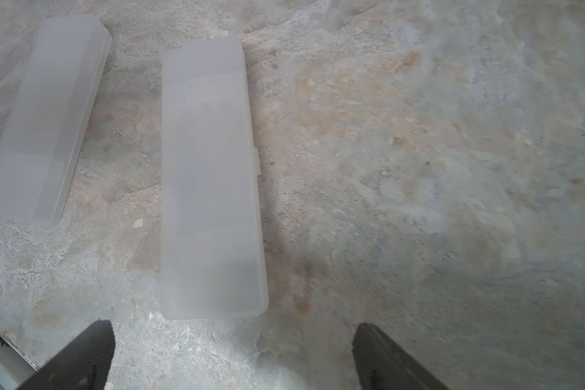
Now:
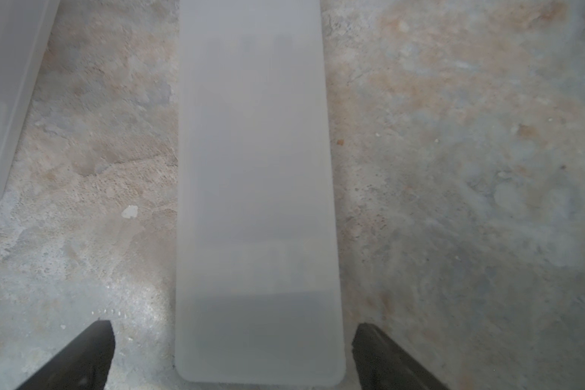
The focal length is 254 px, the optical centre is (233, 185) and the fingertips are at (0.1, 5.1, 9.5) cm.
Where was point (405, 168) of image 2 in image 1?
[317, 175]
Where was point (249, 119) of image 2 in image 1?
[209, 155]
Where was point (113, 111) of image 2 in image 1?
[127, 159]
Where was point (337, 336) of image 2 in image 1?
[259, 282]
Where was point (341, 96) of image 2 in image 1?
[271, 132]
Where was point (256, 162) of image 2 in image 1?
[213, 181]
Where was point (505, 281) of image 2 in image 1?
[392, 247]
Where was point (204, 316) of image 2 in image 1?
[181, 283]
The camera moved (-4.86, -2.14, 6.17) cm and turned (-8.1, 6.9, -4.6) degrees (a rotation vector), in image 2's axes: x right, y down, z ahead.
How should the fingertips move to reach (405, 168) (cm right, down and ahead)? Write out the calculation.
Same point in image 1: (317, 175)
Lens distortion: small
Without the rotation = (317, 175) rotated by (8.1, -6.9, 4.6) degrees = (287, 145)
Disparity in x = 287 - 405 = -118 px
Pixels from centre = 287 - 233 = 54 px
Depth = (focal length * move right - pixels from centre * move ahead) / disparity = (254 * (-4.86) - 54 * 6.17) / (-118) = (-1234.44 - 333.18) / (-118) = -1567.62 / (-118) = 13.3 cm
Right of the camera = (x - centre x) * depth / focal length = (405 - 233) * 13.3 / 254 = 9.0 cm
Down from the camera = (y - centre y) * depth / focal length = (168 - 185) * 13.3 / 254 = -0.9 cm
Offset = (right, down, depth) - fingertips = (9.0, -0.9, 13.3) - (0.1, 5.1, 9.5) = (8.9, -6.0, 3.8) cm
Would the fingertips close on that exact spot? no
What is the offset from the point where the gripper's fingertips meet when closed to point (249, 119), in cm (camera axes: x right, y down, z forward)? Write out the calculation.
Same point in image 1: (209, 155)
Lens distortion: small
Without the rotation = (209, 155) rotated by (8.1, -6.9, 4.6) degrees = (181, 114)
Disparity in x = 181 - 249 = -68 px
Pixels from centre = 181 - 233 = -52 px
Depth = (focal length * move right - pixels from centre * move ahead) / disparity = (254 * (-4.86) - (-52) * 6.17) / (-68) = (-1234.44 - (-320.84)) / (-68) = -913.6 / (-68) = 13.4 cm
Right of the camera: about 0.8 cm
Down from the camera: about -3.2 cm
Offset = (right, down, depth) - fingertips = (0.8, -3.2, 13.4) - (0.1, 5.1, 9.5) = (0.7, -8.3, 3.9) cm
Would the fingertips close on that exact spot? no
